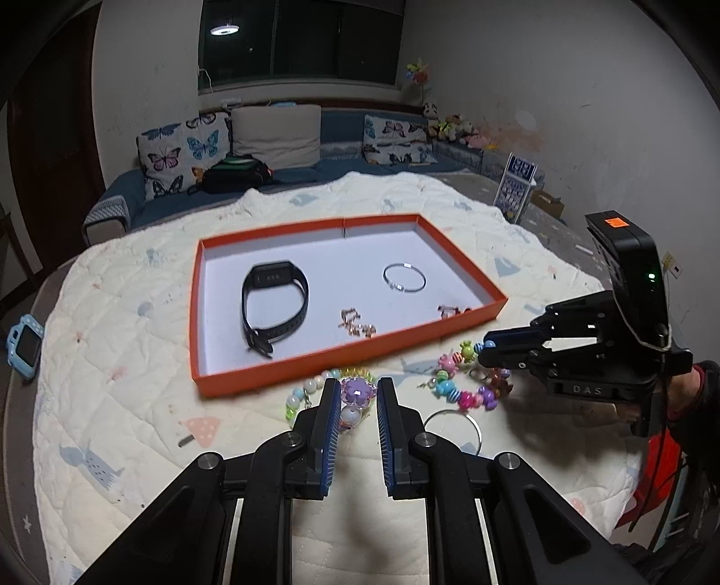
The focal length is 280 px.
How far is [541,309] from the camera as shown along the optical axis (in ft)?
0.970

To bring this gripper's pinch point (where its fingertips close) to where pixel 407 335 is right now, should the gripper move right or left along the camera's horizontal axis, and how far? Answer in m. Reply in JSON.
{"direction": "right", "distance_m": 0.039}

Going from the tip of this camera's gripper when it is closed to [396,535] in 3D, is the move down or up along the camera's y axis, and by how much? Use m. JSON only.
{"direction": "down", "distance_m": 0.106}

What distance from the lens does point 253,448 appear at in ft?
0.539

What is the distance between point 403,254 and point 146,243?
0.387 meters

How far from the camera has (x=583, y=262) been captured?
438 mm

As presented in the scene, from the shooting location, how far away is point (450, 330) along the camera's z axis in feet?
0.825

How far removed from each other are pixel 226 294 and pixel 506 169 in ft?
1.739

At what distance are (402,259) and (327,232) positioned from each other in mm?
101

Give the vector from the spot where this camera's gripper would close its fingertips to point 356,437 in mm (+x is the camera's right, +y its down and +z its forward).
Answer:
(-3, 53, 51)

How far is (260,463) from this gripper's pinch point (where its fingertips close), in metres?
0.070

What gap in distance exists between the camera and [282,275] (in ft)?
0.888

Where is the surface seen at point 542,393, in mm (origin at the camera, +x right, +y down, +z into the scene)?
(173, 76, 214)

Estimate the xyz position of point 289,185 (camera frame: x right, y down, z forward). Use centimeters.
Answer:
(-38.8, -69.1, 135.1)

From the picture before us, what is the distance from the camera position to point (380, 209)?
431mm

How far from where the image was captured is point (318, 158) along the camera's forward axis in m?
1.684

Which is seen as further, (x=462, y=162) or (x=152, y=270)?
(x=462, y=162)

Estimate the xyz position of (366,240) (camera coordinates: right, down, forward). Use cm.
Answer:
(0.8, -9.7, 36.0)

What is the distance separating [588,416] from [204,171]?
6.157 feet

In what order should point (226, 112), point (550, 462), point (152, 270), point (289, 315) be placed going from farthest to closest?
point (226, 112) > point (152, 270) > point (289, 315) > point (550, 462)

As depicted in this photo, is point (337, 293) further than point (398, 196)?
No

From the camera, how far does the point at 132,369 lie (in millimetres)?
186

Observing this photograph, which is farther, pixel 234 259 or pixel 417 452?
pixel 234 259

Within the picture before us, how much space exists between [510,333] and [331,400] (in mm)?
176

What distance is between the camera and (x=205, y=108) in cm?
148.0

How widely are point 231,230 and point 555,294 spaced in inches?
18.65

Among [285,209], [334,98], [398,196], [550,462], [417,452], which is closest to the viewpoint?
[417,452]
